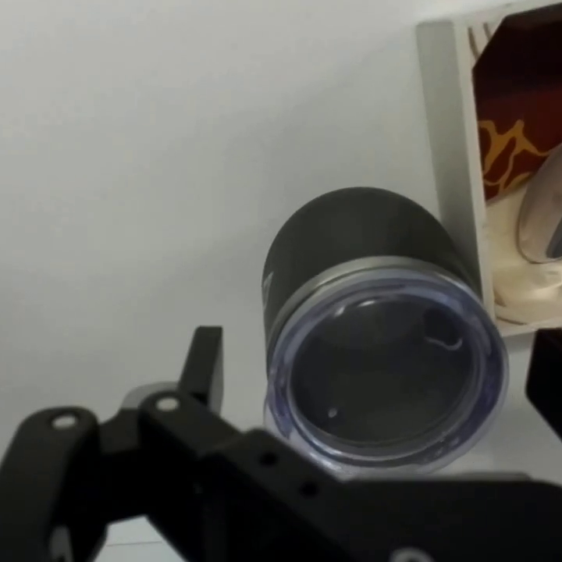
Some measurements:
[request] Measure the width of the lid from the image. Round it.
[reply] ~0.08m
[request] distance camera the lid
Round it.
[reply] ~0.20m
